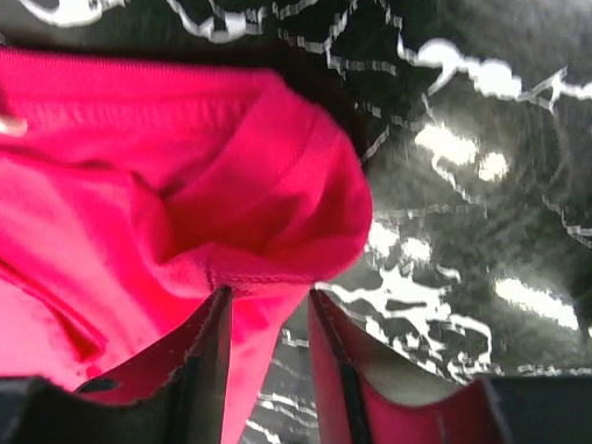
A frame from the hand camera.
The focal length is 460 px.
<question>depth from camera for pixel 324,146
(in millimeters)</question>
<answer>approx. 137 mm</answer>
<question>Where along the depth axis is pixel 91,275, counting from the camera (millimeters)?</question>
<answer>approx. 208 mm</answer>
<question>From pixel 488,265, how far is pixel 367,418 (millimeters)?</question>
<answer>approx. 126 mm</answer>
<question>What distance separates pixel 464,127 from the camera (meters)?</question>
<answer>approx. 0.135 m</answer>
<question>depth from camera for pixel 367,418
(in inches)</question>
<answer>approx. 2.4 in</answer>
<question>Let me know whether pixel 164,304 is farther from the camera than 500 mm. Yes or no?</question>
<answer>no</answer>
